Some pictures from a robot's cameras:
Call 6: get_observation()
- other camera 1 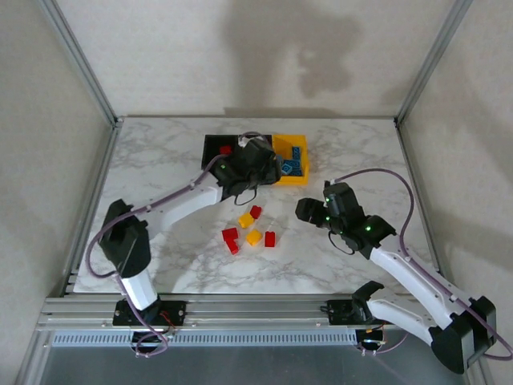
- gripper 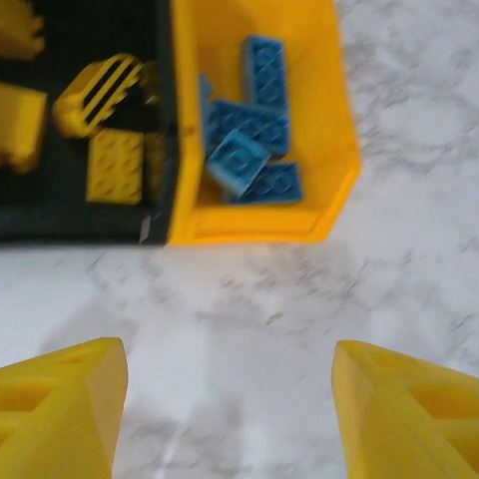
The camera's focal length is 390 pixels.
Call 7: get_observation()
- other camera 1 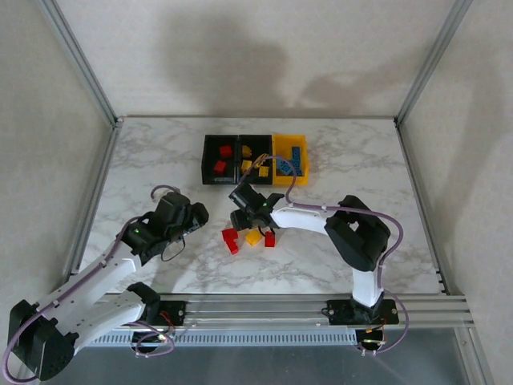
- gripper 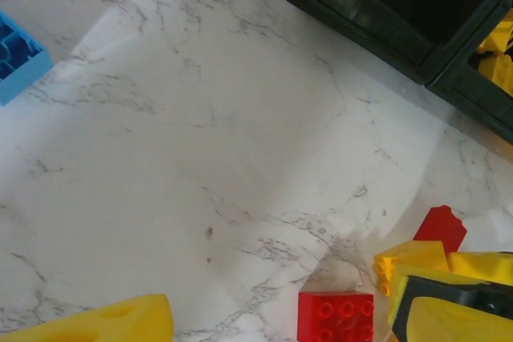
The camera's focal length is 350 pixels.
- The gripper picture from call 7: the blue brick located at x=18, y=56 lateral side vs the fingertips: Left
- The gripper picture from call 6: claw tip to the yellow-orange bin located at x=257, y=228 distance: 18 centimetres
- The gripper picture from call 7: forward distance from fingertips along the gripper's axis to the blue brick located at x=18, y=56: 11 centimetres
